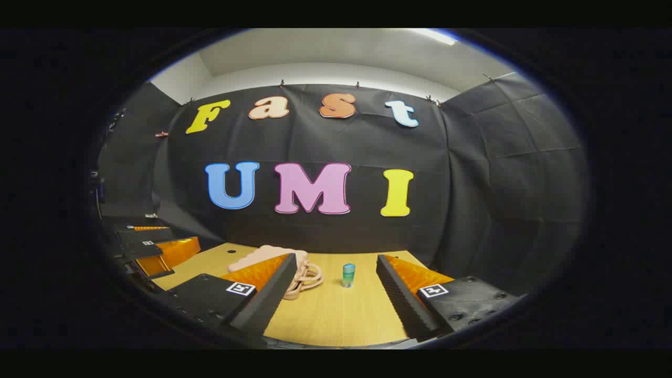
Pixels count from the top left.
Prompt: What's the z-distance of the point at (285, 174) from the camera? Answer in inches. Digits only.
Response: 28.1

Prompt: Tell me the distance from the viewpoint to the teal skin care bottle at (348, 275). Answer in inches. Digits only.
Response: 19.0

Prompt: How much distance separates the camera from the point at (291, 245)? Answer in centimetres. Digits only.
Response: 78.3

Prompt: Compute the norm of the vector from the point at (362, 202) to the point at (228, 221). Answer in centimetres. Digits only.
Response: 75.5

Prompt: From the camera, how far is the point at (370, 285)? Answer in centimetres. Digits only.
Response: 51.8

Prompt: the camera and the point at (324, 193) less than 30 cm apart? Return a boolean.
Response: False

